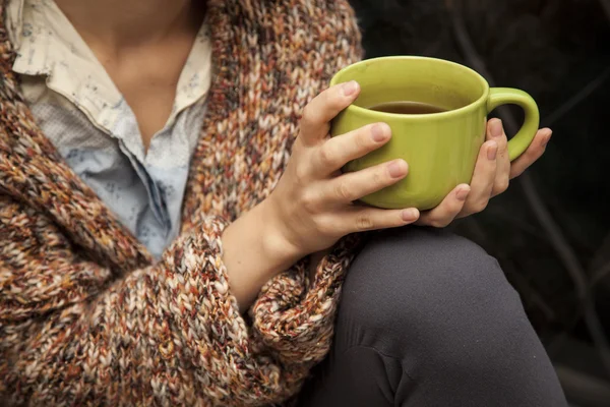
Is the distance from the camera to the spot at pixel (225, 300) smaller than the distance from the camera to the green mug? True or false?
false
Along the viewing direction, how far away is the spot at pixel (358, 307)? Answer in a sentence.
I'd estimate 32.4 in.
what is distance of the spot at pixel (36, 280) to the camera
Answer in a sentence.
I'd say 34.8 in.
Kindly provide the distance between the spot at pixel (54, 190) and the green mug at (430, 131). Tell me briefly.
Best guess: 13.3 in.
